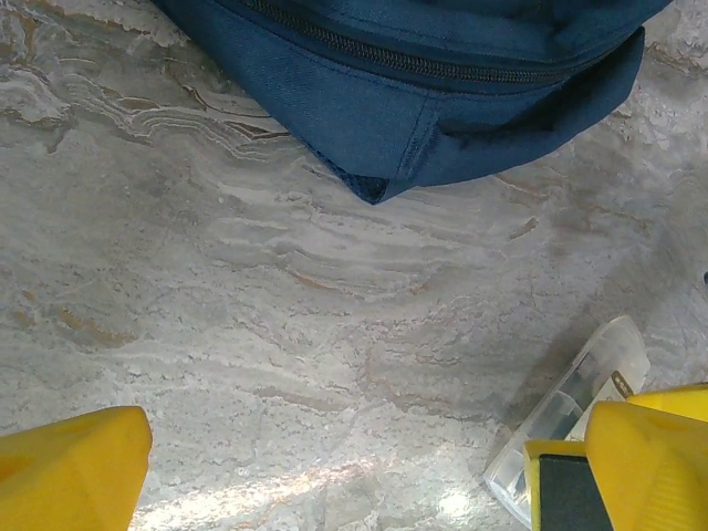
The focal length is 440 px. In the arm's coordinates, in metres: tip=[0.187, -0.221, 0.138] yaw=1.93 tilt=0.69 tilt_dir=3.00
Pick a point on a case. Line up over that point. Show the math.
Case: at (575, 404)
Where the gripper would land: (272, 374)
Offset right in the picture ~ 0.171 m
Offset up in the picture ~ -0.023 m
Picture right, in the arm's axes = (cos(yaw), sin(yaw)) = (cos(1.93), sin(1.93)) = (-0.352, 0.936)
Picture up, in the arm's axes = (-sin(yaw), cos(yaw)) = (-0.936, -0.352)
Move = offset right * picture right + offset up * picture up = 0.171 * (-0.352, 0.936) + (-0.023) * (-0.936, -0.352) = (-0.039, 0.168) m
New position = tip + move = (0.187, -0.221) + (-0.039, 0.168) = (0.148, -0.053) m
Distance to move = sqrt((-0.039)**2 + 0.168**2) = 0.172 m
Lined up to begin with (within 0.02 m)? 0.172 >= 0.02, so no
